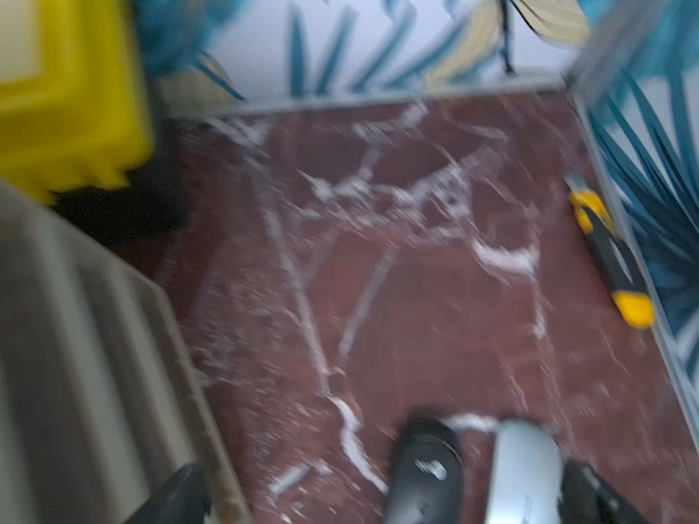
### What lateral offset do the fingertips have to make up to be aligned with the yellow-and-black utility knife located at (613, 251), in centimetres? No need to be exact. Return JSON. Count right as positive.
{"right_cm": 23}

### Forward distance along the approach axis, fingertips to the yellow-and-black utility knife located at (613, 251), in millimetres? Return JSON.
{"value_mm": 306}

